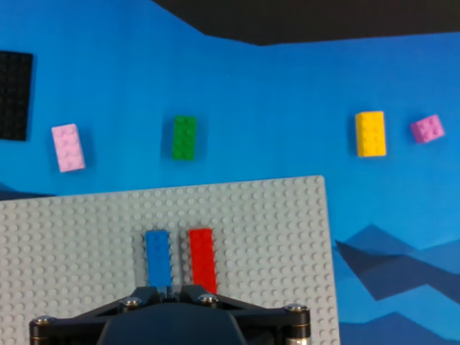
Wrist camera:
### For this image, determine the depth of the blue brick seen at (x=156, y=238).
A. 30.3 centimetres
B. 17.6 centimetres
A.

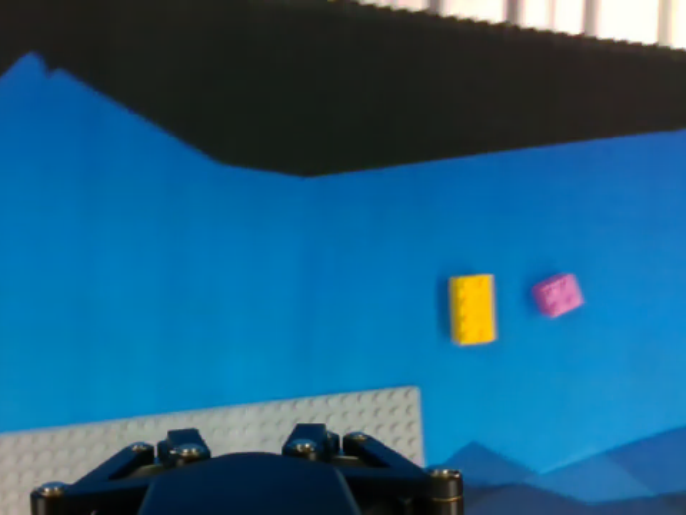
### For this image, determine the depth of the pink block seen at (x=556, y=292).
A. 14.9 centimetres
B. 31.6 centimetres
C. 141.3 centimetres
D. 66.8 centimetres
B.

